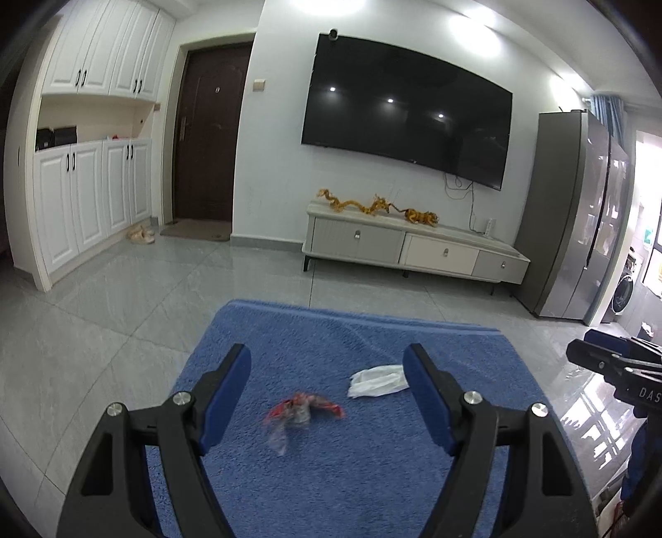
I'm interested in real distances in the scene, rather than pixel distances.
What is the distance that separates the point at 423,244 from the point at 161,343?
62.82 inches

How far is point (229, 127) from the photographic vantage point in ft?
6.45

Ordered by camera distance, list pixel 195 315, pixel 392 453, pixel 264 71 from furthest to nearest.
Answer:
pixel 264 71 → pixel 195 315 → pixel 392 453

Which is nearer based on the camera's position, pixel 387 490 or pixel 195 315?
pixel 387 490

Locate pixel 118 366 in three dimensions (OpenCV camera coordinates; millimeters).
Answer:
(-823, 342, 706)

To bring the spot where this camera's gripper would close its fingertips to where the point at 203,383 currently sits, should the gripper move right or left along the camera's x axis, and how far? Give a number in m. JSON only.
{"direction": "left", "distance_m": 0.044}

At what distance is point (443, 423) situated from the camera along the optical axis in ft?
0.22

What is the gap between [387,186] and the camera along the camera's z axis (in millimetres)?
1674

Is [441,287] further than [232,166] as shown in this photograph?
No

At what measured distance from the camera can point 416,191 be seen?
1.69 meters

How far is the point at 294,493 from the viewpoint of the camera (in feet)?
0.60

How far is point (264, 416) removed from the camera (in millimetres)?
264

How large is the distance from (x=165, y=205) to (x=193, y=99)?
1153mm

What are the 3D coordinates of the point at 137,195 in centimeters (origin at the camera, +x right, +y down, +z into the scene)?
(-179.8, -80.3, 182.4)

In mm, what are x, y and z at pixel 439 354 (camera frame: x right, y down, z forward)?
(196, 131, 399)

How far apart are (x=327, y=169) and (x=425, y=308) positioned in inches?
44.17

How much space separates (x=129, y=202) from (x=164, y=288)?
125.0cm

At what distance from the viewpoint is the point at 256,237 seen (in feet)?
6.14

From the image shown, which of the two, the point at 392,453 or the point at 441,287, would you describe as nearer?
the point at 392,453

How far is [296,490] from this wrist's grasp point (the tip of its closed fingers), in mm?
186

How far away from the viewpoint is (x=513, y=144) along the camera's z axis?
1.45 meters

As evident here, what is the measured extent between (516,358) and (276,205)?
1707 millimetres

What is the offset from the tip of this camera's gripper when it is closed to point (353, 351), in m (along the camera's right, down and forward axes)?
(0.042, 0.079, 0.255)

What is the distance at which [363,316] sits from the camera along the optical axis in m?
0.47

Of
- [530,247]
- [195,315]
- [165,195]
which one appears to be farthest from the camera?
[165,195]

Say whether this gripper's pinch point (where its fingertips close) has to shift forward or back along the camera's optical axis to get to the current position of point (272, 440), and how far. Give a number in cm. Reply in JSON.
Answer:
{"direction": "forward", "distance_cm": 10.2}

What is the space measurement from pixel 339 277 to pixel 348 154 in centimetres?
84.2
